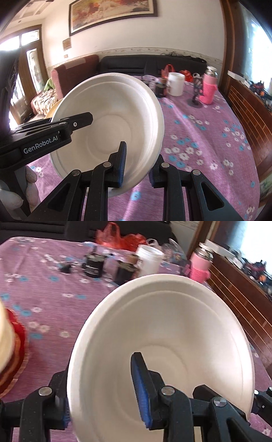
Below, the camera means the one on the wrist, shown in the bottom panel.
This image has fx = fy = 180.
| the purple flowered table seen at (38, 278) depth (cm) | 39.2 |
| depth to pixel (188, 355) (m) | 0.167 |
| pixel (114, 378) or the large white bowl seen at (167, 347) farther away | large white bowl seen at (167, 347) |
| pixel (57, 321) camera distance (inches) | 12.5 |
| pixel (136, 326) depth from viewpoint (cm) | 13.5 |
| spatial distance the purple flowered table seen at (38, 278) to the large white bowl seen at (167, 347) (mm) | 393 |
